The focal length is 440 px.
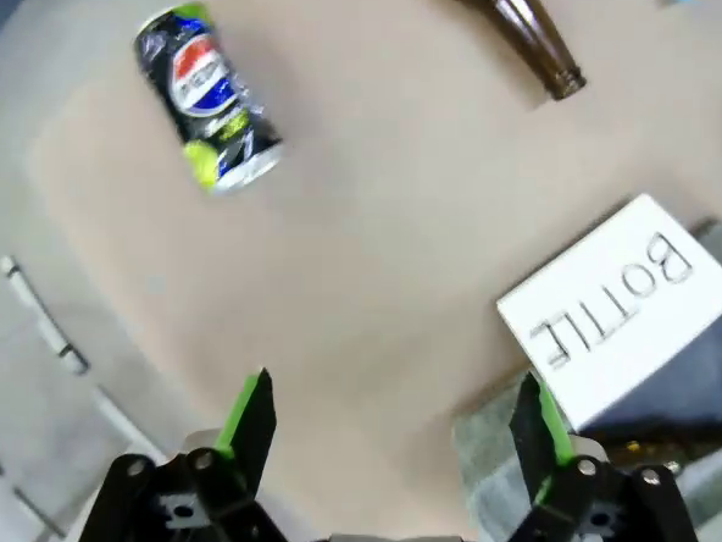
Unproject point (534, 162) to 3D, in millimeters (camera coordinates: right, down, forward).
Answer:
(113, -71, 268)

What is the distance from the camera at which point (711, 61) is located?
0.796 ft

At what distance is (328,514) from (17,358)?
1.60m

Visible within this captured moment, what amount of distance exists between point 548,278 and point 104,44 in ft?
1.14

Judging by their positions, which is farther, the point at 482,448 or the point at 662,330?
the point at 482,448

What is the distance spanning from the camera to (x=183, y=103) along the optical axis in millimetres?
222

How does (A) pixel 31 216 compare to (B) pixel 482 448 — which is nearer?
(B) pixel 482 448

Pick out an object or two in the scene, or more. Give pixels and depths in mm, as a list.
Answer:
- dark can [209, 98]: 221 mm

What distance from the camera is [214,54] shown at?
0.714 feet

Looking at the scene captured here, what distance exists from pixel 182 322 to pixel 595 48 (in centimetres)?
34.9

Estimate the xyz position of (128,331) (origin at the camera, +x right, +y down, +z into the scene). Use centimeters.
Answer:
(-17.5, 4.5, 30.0)

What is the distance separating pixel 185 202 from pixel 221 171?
0.07 metres

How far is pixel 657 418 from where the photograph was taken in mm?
302

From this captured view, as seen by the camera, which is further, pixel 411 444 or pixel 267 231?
pixel 411 444

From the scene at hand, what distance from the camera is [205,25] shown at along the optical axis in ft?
0.71

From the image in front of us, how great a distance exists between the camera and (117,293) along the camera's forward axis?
0.29 metres

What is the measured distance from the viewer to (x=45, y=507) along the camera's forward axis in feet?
4.87

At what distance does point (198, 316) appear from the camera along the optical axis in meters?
0.29
